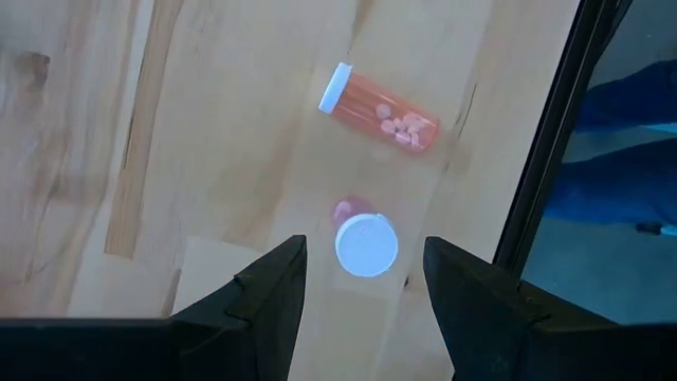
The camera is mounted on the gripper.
1. Say how much deeper the surface at column 432, row 292 sits than the surface at column 268, row 313. [mm]
38 millimeters
2. Which object, the surface at column 289, row 275 or the surface at column 76, row 139, has more distance to the camera?
the surface at column 76, row 139
3. Does the surface at column 81, row 114 appear closer to the camera than the surface at column 490, row 273 in this picture?
no
4. Say whether the surface at column 273, row 188 is located less than 400 millimeters from the camera that shot this.
yes
5. Measure the surface at column 268, row 313 to the surface at column 432, row 292, straight line. [mm]
56 millimeters
6. I want to know how far the surface at column 81, row 114 is from the surface at column 273, row 188. [mm]
112 millimeters
